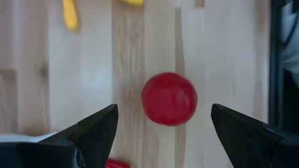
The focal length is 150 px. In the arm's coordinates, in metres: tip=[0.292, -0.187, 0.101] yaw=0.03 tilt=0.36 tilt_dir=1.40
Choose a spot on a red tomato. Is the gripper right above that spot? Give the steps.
Red tomato: pixel (169, 98)
Spot straight below the gripper: (156, 102)
Offset right in the picture ≈ 0.015 m
Offset up in the picture ≈ 0.005 m
Picture right, in the arm's axes = (cos(yaw), sin(yaw)) = (cos(0.03), sin(0.03)) = (1.000, 0.030)
Picture up, in the arm's axes = (-sin(yaw), cos(yaw)) = (-0.030, 1.000)
Move = offset right × picture right + offset up × picture up = 0.015 × (1.000, 0.030) + 0.005 × (-0.030, 1.000) = (0.015, 0.005) m
Goal = tip + move = (0.292, -0.187) + (0.015, 0.005) = (0.307, -0.182) m
Distance to move = √(0.015² + 0.005²) = 0.016 m
Lined up (within 0.02 m)? 0.016 < 0.02, so yes
